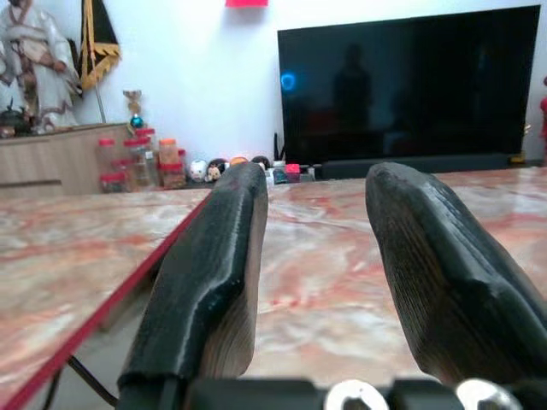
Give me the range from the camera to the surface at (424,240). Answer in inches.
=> 2.5 inches
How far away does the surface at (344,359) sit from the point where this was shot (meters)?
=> 0.296 meters
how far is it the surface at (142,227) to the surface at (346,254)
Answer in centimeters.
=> 44.7 centimeters
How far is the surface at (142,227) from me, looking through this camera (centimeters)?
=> 72.4 centimeters
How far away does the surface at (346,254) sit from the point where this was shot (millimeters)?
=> 500 millimeters
